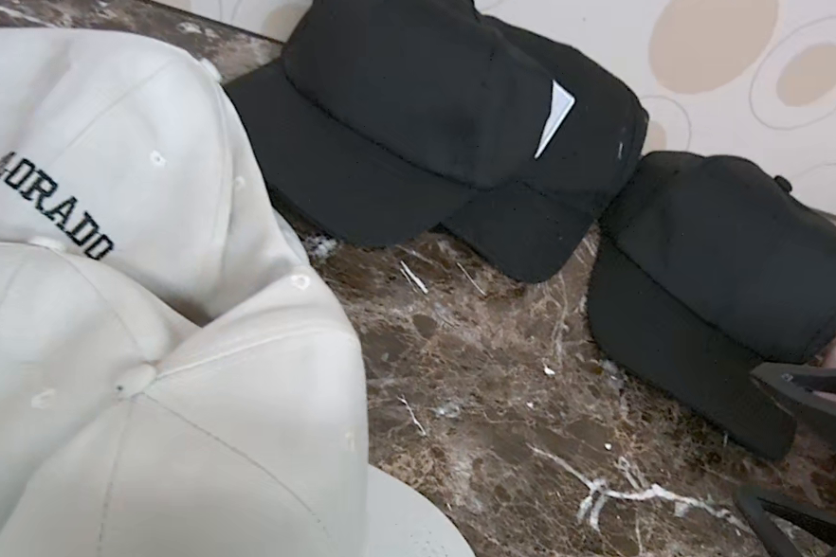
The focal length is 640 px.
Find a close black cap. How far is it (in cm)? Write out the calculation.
Pixel: (729, 278)
Endpoints: (607, 211), (819, 351)
Span in the image = √((819 − 607)² + (351 − 211)²) = 254 px
Physical span ≈ 18.2 cm
Distance = focal length × physical span / span in the image = 640 × 18.2 / 254 = 45.9 cm
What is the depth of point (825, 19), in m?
0.54
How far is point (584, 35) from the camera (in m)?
0.55
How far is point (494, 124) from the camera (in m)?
0.41
